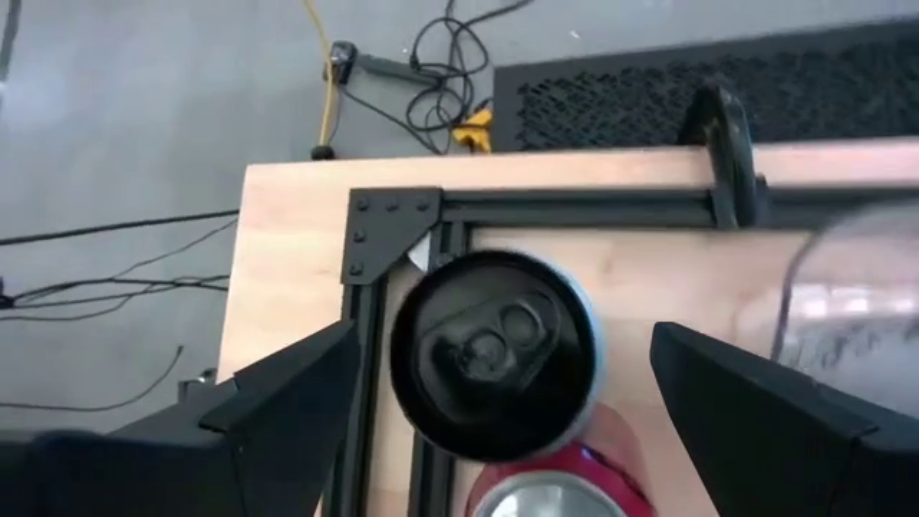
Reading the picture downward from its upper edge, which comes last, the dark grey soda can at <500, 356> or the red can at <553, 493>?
The red can
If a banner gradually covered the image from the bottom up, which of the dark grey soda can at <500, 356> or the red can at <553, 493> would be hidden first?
The red can
